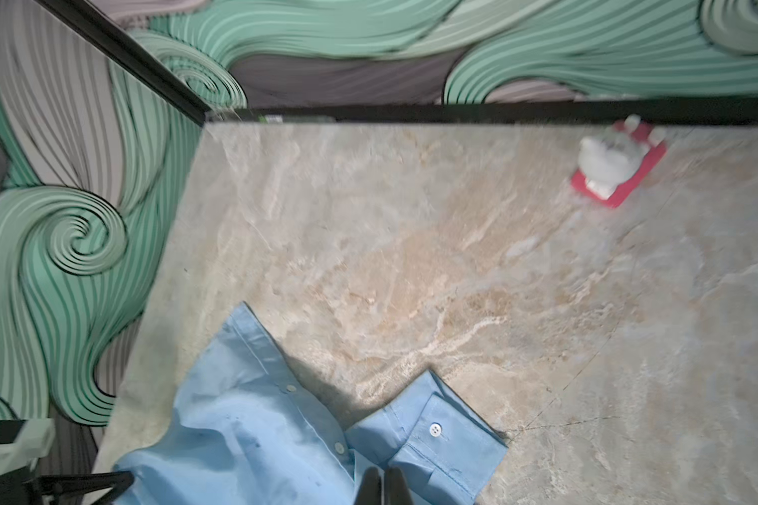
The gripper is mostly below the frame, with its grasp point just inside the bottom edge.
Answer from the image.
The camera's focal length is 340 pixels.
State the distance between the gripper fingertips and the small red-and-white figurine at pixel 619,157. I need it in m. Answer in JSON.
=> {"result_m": 0.27}
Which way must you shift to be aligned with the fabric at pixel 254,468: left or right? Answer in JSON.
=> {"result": "left"}
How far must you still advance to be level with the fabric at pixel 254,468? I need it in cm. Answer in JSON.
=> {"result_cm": 19}
